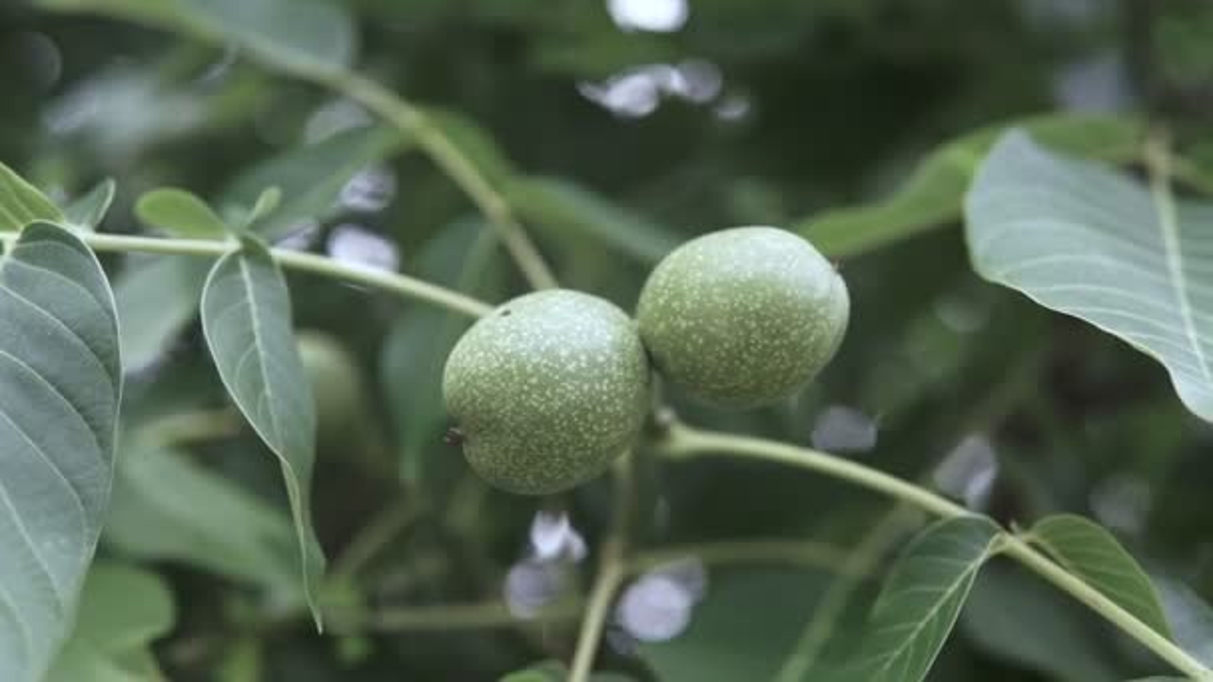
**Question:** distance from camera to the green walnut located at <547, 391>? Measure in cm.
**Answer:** approximately 43.7 centimeters

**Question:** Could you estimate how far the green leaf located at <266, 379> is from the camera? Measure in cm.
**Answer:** approximately 44.0 centimeters

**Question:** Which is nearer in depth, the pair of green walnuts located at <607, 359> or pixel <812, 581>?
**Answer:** the pair of green walnuts located at <607, 359>

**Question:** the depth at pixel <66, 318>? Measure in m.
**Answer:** approximately 0.430 meters

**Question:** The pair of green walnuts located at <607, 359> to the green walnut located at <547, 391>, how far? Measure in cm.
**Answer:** approximately 1.5 centimeters

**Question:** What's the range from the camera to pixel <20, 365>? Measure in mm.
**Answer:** approximately 424 millimeters

